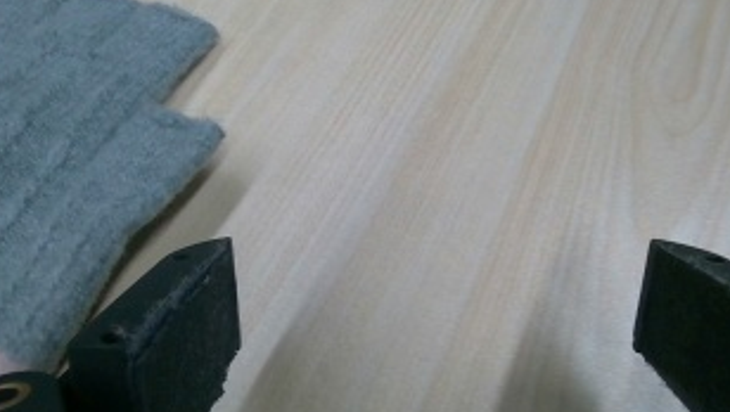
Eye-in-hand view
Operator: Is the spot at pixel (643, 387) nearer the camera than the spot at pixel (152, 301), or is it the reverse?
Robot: That would be the spot at pixel (152, 301).
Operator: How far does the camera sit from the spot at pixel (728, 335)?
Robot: The depth is 7.0 centimeters.
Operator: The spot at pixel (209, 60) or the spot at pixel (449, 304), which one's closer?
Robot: The spot at pixel (449, 304) is closest.
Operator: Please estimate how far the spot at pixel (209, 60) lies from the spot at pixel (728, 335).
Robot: The distance is about 14.7 centimeters.
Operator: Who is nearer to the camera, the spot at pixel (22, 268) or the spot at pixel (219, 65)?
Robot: Closer: the spot at pixel (22, 268)
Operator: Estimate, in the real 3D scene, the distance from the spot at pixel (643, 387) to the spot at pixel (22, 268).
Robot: Around 14.1 centimeters.
